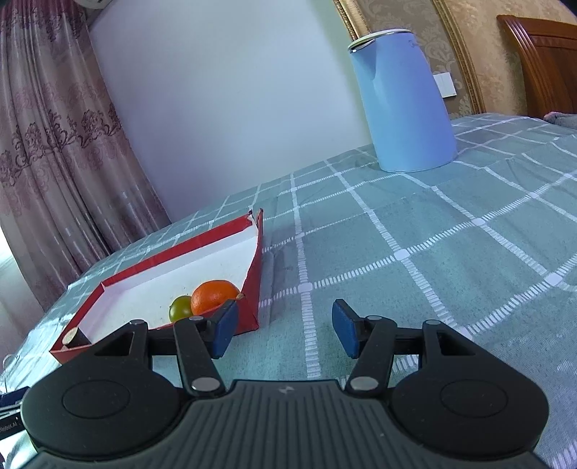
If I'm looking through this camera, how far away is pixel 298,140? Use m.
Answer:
1.080 m
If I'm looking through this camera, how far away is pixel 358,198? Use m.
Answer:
0.365 m
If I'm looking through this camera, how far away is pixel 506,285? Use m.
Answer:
0.137 m
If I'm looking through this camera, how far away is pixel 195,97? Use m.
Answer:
1.072 m
